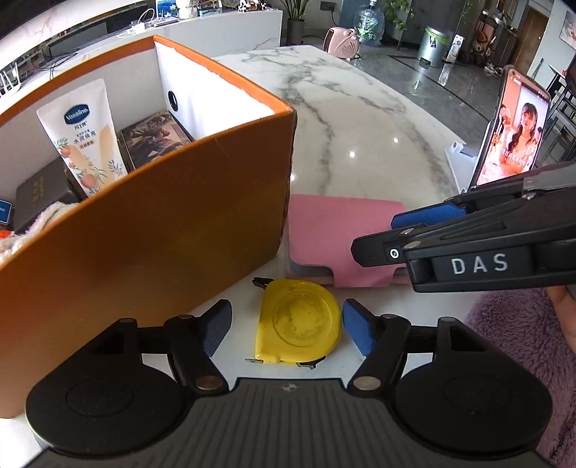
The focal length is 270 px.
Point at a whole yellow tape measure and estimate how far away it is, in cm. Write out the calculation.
Position in the image: (299, 319)
Opposite edges: (296, 364), (302, 280)
Size in the image = sqrt((302 - 296)^2 + (364 - 280)^2) = 84 px
Actual size: about 4.7 cm
Depth = focal length * actual size / size in the image = 270 * 4.7 / 84 = 15.1 cm
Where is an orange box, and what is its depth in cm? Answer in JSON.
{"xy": [162, 230], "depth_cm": 9.8}
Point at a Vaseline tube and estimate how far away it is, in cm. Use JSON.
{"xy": [85, 134], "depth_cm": 14.5}
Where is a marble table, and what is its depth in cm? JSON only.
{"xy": [359, 118], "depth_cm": 31.7}
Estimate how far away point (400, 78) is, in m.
1.52
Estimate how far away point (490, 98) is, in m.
1.89
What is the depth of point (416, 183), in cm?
25.8
